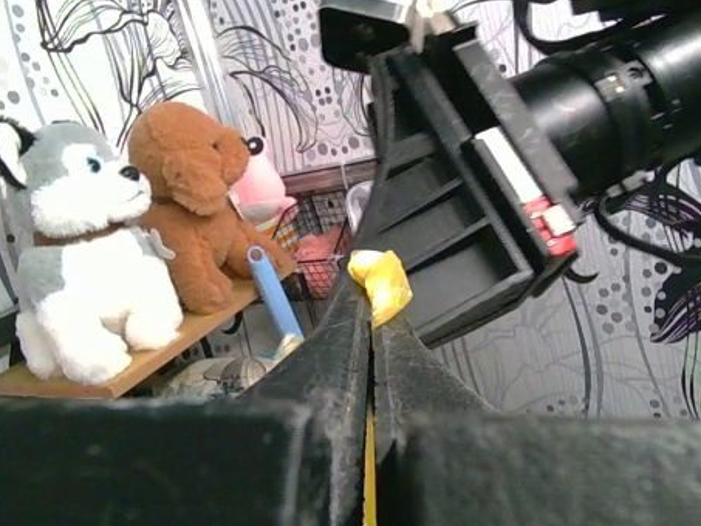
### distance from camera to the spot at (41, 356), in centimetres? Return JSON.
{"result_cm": 56.0}

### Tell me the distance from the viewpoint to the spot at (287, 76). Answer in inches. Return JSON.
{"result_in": 34.6}

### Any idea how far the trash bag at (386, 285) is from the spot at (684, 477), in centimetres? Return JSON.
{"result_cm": 9.4}

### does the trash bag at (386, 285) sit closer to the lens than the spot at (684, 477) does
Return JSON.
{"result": false}

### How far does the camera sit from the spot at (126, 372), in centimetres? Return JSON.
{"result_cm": 53.8}

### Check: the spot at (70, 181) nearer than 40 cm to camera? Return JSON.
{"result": false}

